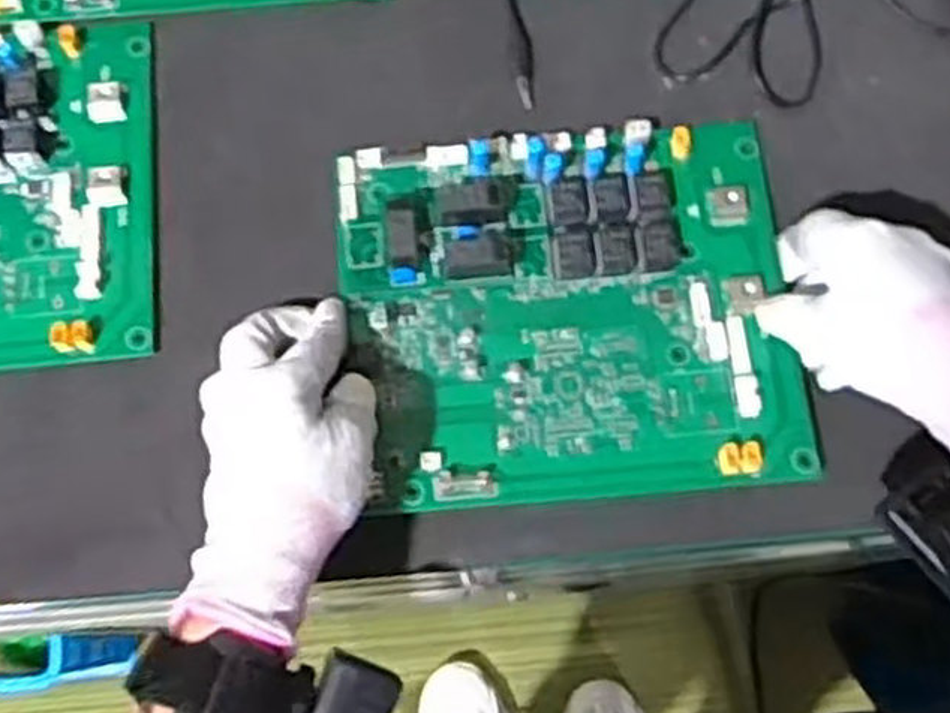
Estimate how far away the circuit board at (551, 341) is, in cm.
49.8
